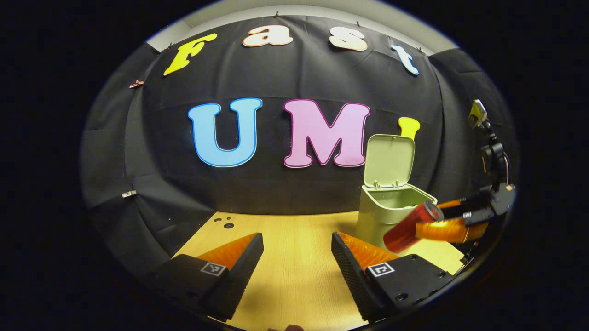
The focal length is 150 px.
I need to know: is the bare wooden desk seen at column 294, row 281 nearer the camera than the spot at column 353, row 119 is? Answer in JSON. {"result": true}
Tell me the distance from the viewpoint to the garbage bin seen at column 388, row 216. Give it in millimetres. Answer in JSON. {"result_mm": 283}
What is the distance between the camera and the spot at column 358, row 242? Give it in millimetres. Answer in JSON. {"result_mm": 107}
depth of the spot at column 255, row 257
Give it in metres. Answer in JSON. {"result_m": 0.112}
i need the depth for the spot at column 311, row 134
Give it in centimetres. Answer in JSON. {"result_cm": 55.6}
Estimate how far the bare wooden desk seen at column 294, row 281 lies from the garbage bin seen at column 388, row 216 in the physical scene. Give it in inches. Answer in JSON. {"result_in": 13.4}
